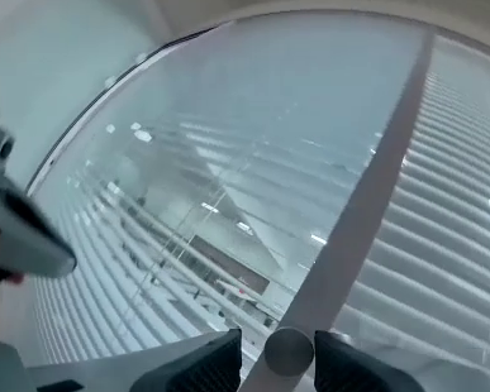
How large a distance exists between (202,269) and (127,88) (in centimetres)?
99.1

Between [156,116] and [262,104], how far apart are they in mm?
273

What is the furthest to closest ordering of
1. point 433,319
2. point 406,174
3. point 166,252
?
point 166,252 > point 406,174 > point 433,319

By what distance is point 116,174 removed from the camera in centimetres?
35.8

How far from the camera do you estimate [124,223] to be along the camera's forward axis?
267 mm

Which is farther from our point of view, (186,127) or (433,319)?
(186,127)

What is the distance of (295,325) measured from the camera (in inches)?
4.08

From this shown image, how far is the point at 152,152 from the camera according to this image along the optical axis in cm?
34.7

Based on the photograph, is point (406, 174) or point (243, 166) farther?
point (243, 166)

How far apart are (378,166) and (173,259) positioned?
9.01 inches

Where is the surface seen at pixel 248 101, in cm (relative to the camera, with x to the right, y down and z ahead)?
(0.4, -16.5, 32.9)

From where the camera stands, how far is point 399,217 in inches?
5.23

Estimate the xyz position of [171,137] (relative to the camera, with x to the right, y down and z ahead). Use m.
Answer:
(-0.135, -0.110, 0.351)

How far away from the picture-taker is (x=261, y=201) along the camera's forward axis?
0.659ft

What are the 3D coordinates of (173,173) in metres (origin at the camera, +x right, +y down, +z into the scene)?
(-0.104, -0.034, 0.284)

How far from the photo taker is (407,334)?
85 mm

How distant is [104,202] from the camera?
32.4 cm

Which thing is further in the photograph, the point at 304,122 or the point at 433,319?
the point at 304,122

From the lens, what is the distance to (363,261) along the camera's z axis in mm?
111

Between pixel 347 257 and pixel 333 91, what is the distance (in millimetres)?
270

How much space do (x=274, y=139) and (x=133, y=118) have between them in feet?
1.51

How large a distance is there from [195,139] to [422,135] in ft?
1.03

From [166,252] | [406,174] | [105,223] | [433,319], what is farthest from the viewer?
[105,223]
